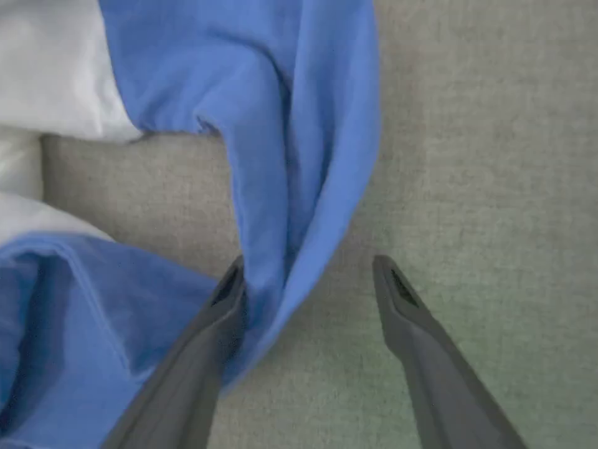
Taking depth into account, pixel <442, 101> and pixel <260, 224> are 7.9 centimeters apart.
Seen from the camera, pixel <194, 148> lies at a depth of 12.9 centimeters.
Judging by eye, pixel <420, 197> is 11.1 centimeters from the camera.
From where the picture was taken, pixel <61, 203> is about 13.3 centimeters away.
Seen from the camera, pixel <442, 101> lies at a depth of 10.8 centimeters.
The photo places pixel <64, 131> at a depth of 12.0 centimeters.
The distance from the camera to pixel <402, 134> comes out to 11.0 centimeters.
